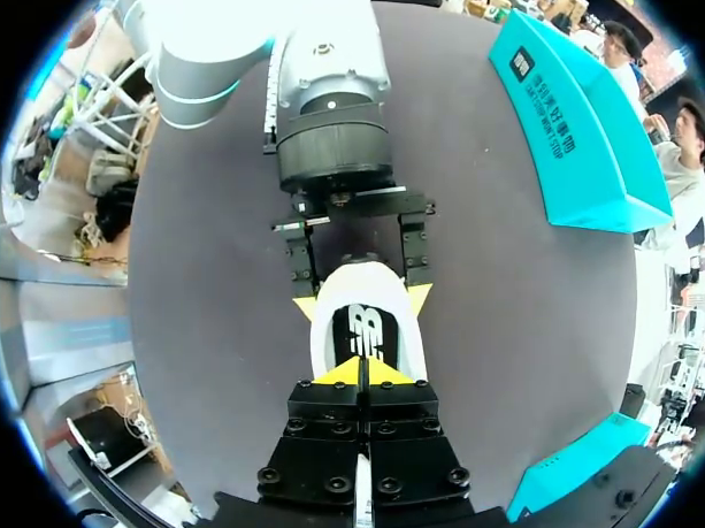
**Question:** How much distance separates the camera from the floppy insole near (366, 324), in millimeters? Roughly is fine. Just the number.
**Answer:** 208

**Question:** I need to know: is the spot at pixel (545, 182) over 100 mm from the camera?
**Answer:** yes

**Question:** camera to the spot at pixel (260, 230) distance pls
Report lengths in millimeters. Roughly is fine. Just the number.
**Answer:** 264

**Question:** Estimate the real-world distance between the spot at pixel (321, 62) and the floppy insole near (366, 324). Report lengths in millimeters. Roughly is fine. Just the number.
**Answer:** 218

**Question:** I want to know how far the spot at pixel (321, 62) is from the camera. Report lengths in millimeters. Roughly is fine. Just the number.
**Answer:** 130

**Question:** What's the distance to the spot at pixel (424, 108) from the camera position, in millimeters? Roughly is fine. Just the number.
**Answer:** 274

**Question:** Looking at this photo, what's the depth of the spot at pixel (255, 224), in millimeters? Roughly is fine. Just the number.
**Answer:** 265

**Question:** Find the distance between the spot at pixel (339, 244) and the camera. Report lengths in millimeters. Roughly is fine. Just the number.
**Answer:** 260

